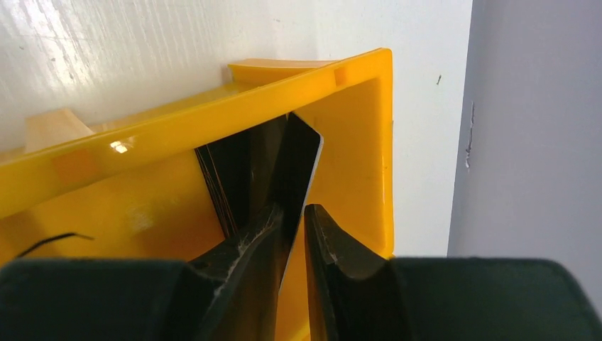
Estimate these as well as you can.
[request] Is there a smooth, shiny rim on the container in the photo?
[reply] Yes, the container has a smooth, shiny rim.
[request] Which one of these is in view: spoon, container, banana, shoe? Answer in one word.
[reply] Container
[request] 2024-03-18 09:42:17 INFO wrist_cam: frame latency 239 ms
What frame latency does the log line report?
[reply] The log line reports a frame latency of 239 ms.
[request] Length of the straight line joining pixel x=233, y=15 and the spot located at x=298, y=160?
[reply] approximately 8.9 cm
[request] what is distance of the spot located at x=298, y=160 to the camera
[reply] approximately 13.3 cm
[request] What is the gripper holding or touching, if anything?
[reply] The gripper's jaws are around a flat, dark object with a pale edge.
